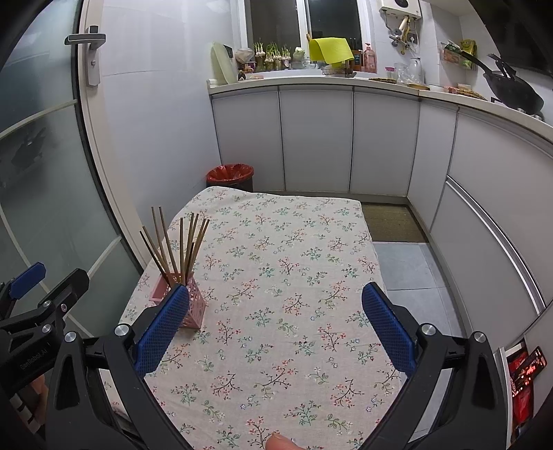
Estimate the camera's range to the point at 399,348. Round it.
Maybe 3in.
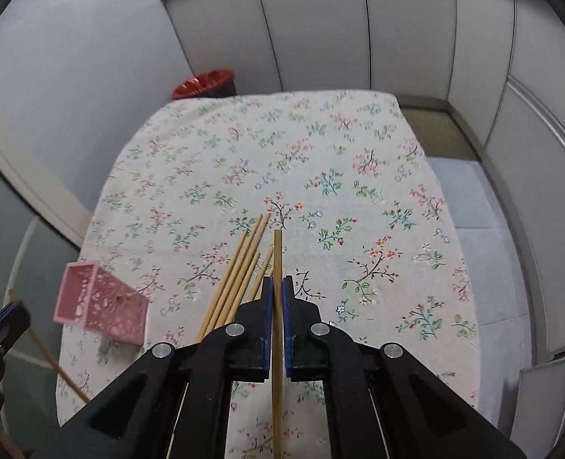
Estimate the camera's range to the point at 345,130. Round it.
Maybe 14in.
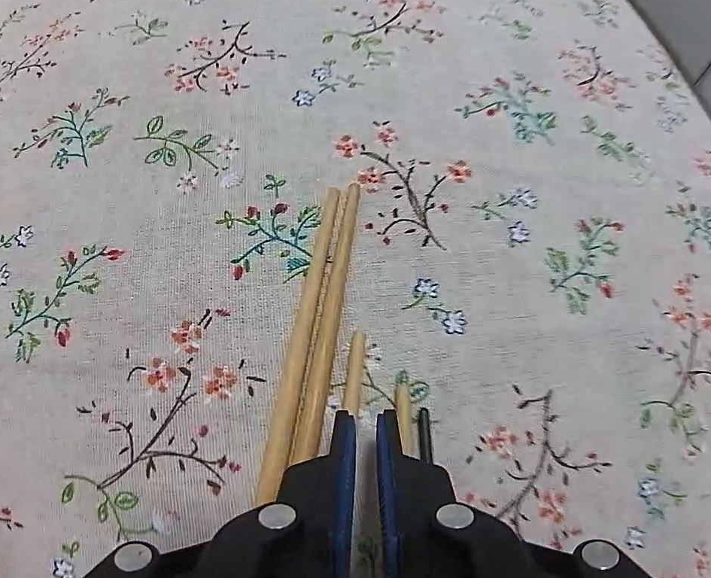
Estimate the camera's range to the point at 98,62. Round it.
Maybe 7in.
